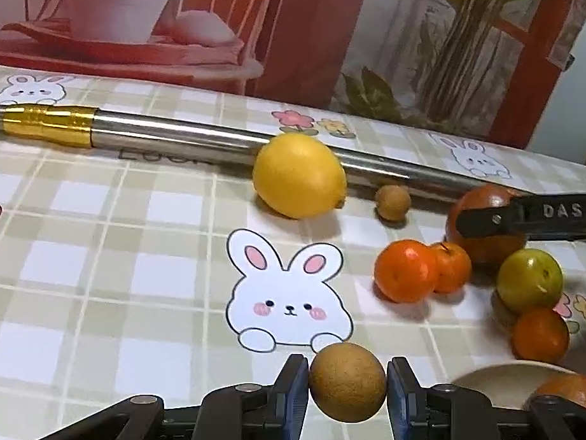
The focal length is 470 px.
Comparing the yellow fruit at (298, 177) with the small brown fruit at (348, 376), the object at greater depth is the yellow fruit.
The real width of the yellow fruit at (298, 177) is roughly 2 inches.
